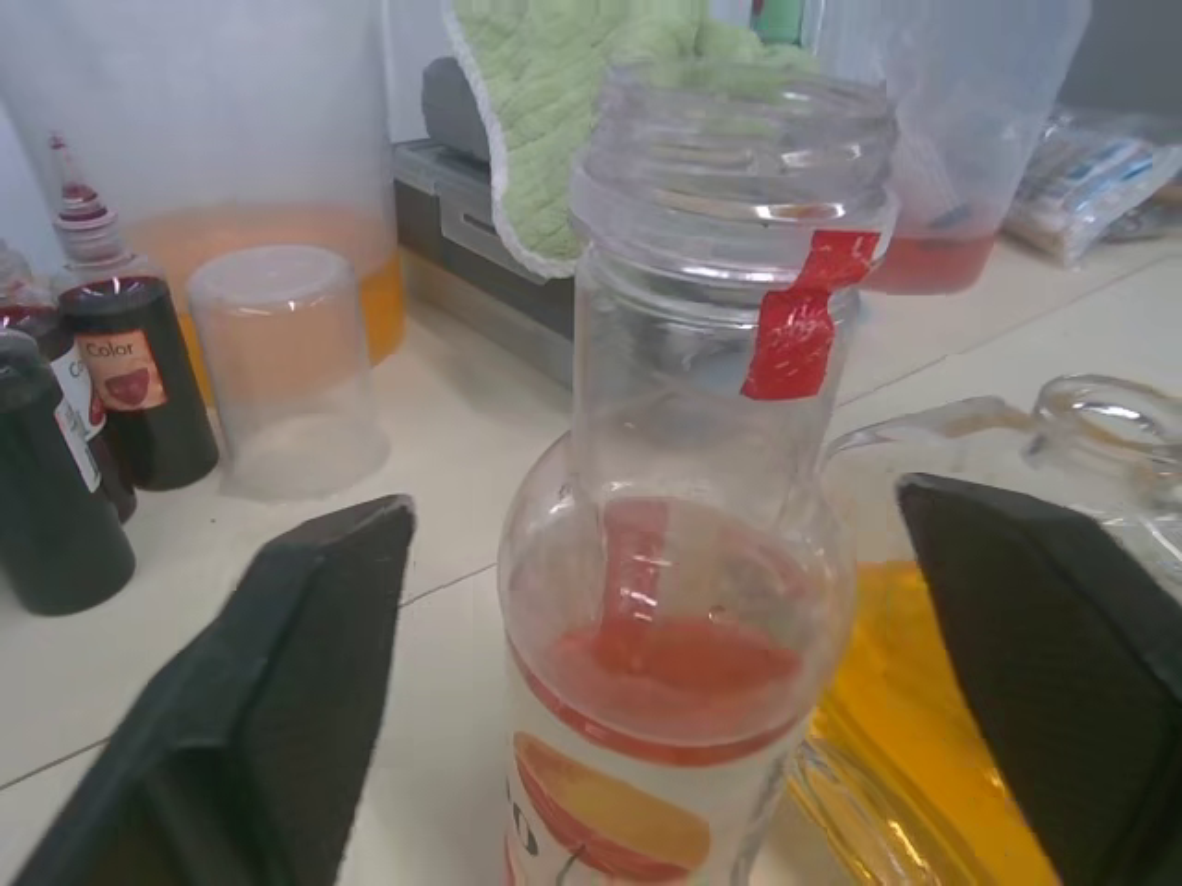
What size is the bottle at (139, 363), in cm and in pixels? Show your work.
Real span ≈ 15.2 cm
Opposite edges: (51, 143), (188, 484)
Span in the image = √((188 - 51)² + (484 - 143)²) = 367 px
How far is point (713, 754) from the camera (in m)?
0.112
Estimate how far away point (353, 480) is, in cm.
33.0
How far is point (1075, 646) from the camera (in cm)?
6.5
